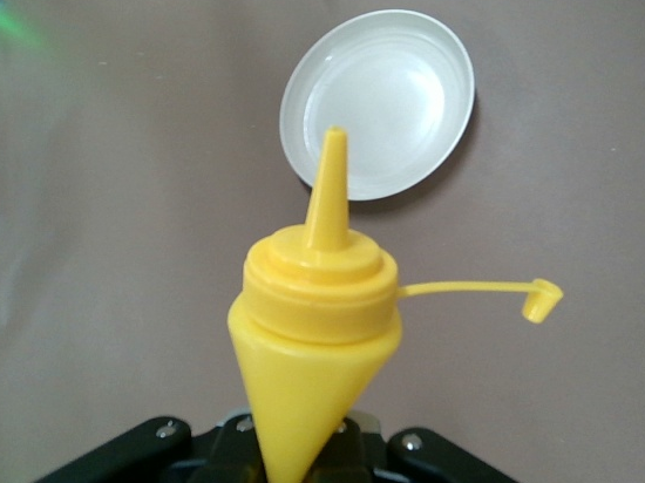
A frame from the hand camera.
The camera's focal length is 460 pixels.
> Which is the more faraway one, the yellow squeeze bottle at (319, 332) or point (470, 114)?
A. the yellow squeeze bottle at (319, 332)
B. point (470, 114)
B
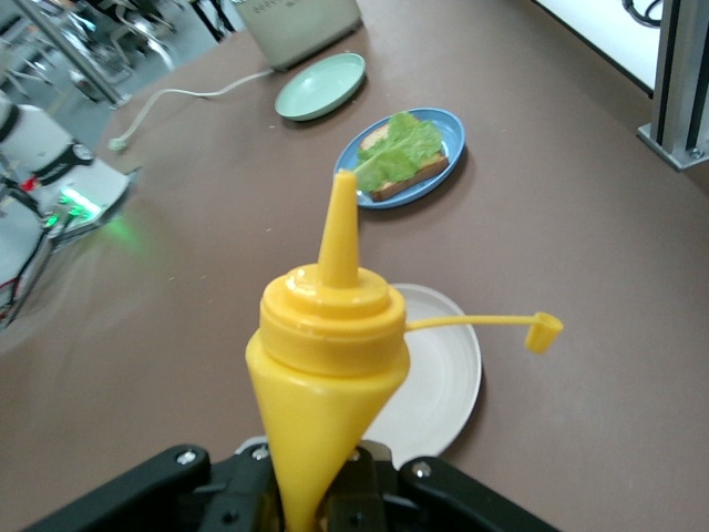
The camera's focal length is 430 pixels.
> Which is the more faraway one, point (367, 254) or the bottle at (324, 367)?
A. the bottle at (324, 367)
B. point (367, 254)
B
